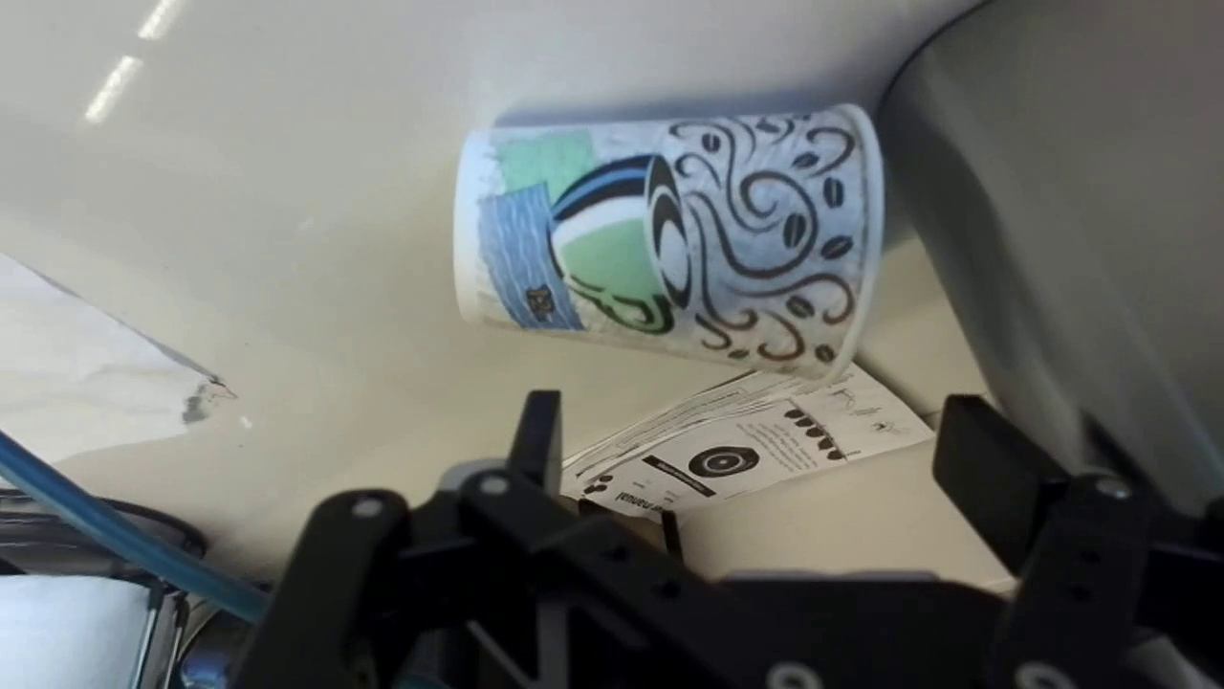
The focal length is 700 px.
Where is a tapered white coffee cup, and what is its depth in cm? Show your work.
Location: (660, 240)
Edge pixels: (454, 243), (882, 243)
Apparent size = 882 − 454 = 428 px
True size ≈ 12.4 cm
Depth = focal length × true size / apparent size = 700 × 12.4 / 428 = 20.3 cm
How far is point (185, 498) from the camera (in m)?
0.433
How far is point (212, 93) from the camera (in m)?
0.209
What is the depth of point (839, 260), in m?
0.191
